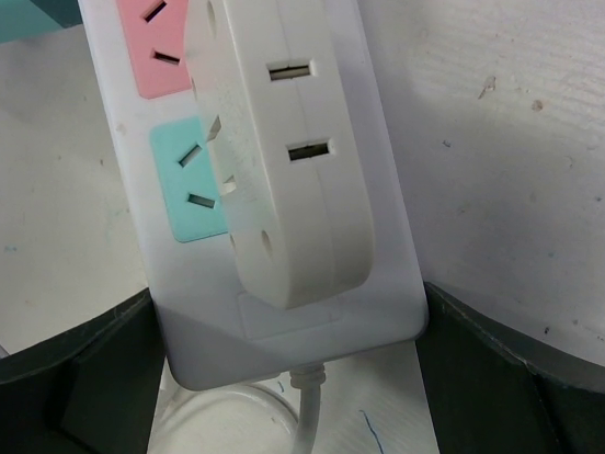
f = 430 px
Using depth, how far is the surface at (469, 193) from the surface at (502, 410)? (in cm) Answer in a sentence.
The real-world distance between the surface at (469, 193) and the surface at (502, 410) is approximately 7.4 cm.

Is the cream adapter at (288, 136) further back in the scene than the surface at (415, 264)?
no

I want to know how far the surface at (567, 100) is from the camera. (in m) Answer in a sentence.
From the viewpoint of this photo, the surface at (567, 100) is 0.122 m away.

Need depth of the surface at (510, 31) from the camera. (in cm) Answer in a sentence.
Looking through the camera, the surface at (510, 31) is about 12.7 cm away.

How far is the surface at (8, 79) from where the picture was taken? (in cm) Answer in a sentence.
From the lens, the surface at (8, 79) is about 25.5 cm away.

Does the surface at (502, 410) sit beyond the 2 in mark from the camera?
yes

